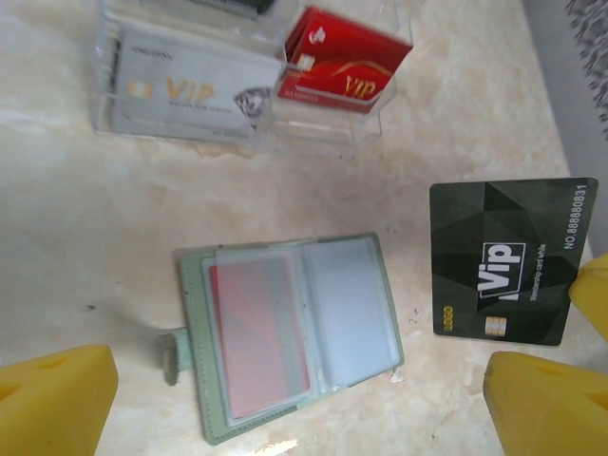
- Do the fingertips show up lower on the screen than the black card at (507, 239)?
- yes
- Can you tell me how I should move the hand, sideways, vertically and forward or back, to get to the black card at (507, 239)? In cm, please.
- 8.0 centimetres to the right / 0.6 centimetres up / 5.9 centimetres forward
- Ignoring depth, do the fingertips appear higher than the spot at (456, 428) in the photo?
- yes
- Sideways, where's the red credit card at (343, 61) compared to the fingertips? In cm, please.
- 2.8 centimetres to the right
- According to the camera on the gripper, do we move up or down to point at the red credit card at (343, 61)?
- up
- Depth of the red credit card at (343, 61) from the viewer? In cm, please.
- 24.5 centimetres
